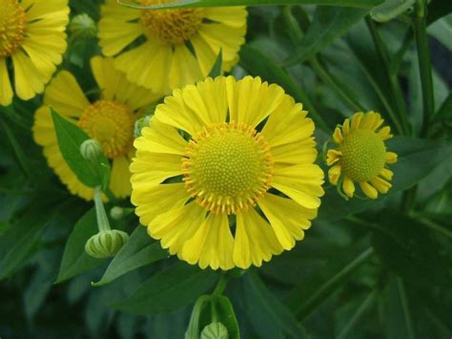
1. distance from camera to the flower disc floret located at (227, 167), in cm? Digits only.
25.5
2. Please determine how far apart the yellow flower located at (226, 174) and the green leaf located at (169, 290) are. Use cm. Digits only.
4.8
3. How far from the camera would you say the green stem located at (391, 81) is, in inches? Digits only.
12.4
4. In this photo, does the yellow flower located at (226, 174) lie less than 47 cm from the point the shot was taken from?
Yes
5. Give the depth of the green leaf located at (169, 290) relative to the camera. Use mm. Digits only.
290
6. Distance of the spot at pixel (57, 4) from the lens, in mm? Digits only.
284
